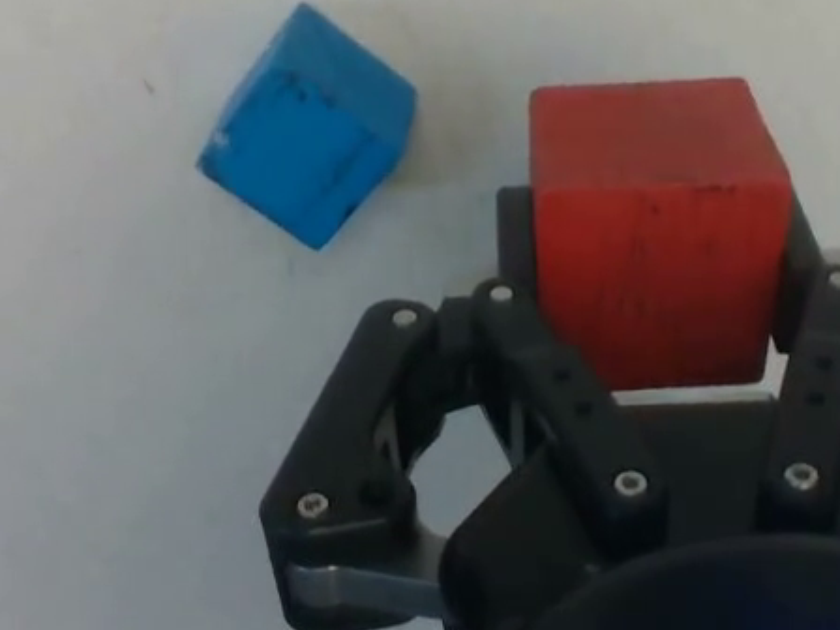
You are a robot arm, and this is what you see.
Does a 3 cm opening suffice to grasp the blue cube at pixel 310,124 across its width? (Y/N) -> N
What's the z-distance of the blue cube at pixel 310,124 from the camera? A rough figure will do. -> Roughly 0.36 m
